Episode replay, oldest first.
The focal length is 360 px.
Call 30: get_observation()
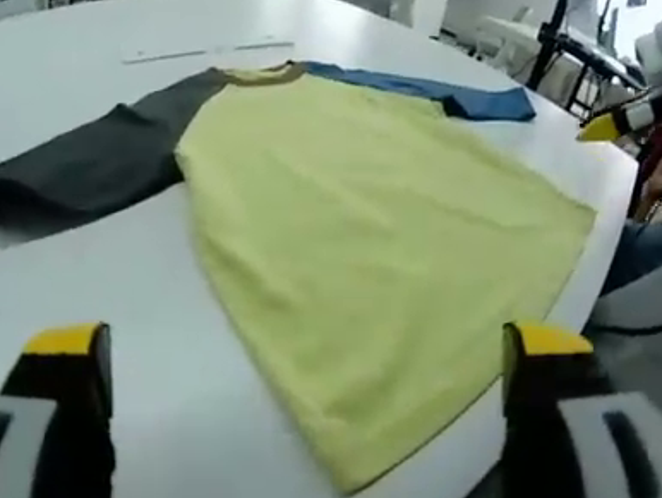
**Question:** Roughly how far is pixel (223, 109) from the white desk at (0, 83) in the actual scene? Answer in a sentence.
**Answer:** The real-world distance between pixel (223, 109) and the white desk at (0, 83) is approximately 15.0 inches.

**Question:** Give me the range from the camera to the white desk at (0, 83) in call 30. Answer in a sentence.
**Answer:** The distance from the camera to the white desk at (0, 83) in call 30 is 12.7 inches.

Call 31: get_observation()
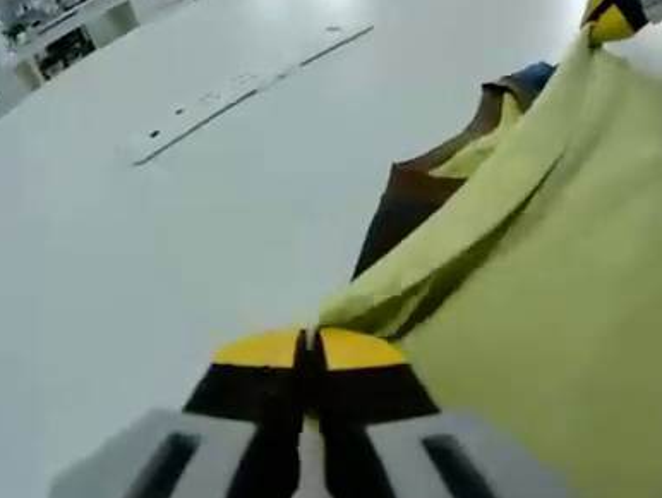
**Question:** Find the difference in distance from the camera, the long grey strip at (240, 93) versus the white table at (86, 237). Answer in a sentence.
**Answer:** The extra depth of the long grey strip at (240, 93) over the white table at (86, 237) is 3.0 inches.

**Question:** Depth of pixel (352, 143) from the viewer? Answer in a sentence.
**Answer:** In this image, the depth of pixel (352, 143) is roughly 9.2 inches.

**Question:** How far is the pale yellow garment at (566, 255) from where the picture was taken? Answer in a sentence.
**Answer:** Measured from the camera, the pale yellow garment at (566, 255) is 5.8 inches away.

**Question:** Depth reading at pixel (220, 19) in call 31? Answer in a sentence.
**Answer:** Along the camera's viewing axis, pixel (220, 19) in call 31 is 19.2 inches out.

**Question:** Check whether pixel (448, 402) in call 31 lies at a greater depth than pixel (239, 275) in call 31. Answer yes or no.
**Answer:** No.

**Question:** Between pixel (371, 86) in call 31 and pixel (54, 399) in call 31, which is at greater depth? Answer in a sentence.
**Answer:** Of pixel (371, 86) in call 31 and pixel (54, 399) in call 31, the camera is farther from pixel (371, 86) in call 31.

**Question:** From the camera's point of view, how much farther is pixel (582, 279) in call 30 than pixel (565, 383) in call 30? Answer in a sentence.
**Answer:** Behind pixel (565, 383) in call 30, at a greater camera distance, sits pixel (582, 279) in call 30, by 7.6 inches.

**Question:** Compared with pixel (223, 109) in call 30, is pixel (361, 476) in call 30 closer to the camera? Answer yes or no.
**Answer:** Yes.

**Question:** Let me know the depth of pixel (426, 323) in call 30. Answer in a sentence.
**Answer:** The camera is separated from pixel (426, 323) in call 30 by 8.5 inches.

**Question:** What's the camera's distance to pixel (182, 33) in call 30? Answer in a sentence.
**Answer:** Seen from the camera, pixel (182, 33) in call 30 lies at a depth of 20.4 inches.

